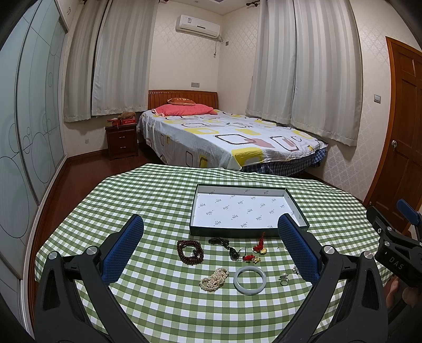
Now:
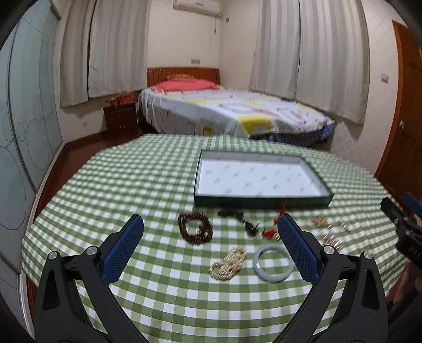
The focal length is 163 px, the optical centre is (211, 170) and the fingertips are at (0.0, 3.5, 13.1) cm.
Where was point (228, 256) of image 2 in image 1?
[214, 274]
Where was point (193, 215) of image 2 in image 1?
[188, 242]
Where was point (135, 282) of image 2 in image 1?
[143, 291]
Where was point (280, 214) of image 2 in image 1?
[259, 242]
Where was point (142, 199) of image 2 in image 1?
[147, 227]
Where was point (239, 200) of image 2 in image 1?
[227, 231]
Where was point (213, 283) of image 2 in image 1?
[202, 293]
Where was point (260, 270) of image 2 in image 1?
[239, 285]
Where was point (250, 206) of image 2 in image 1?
[235, 236]
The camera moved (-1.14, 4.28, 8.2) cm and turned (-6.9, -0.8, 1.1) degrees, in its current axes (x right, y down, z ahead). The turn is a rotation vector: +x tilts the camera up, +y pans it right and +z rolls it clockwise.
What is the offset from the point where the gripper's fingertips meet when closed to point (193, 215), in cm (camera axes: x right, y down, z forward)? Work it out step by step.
Same point in image 1: (188, 242)
Lens distortion: small
With the camera's turn undone = (188, 242) rotated by (6.9, 0.8, -1.1) degrees = (192, 220)
Parallax in y = 220 - 215 = 5 px, too small to triangulate
Estimated depth ≈ 29.8 cm
Right of the camera ≈ -3.3 cm
Down from the camera ≈ 8.5 cm
Offset = (right, down, depth) - fingertips = (-3.3, 8.5, 29.8) - (0.0, 3.5, 13.1) = (-3.3, 5.0, 16.7) cm
Is that point where the fingertips would close? no
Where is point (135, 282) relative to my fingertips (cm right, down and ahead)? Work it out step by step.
Same point in image 1: (143, 291)
Lens distortion: too large to triangulate
Estimated depth ≈ 18.0 cm
Right of the camera ≈ -11.3 cm
Down from the camera ≈ 16.6 cm
Offset = (right, down, depth) - fingertips = (-11.3, 16.6, 18.0) - (0.0, 3.5, 13.1) = (-11.3, 13.1, 4.9) cm
Is that point where the fingertips would close? no
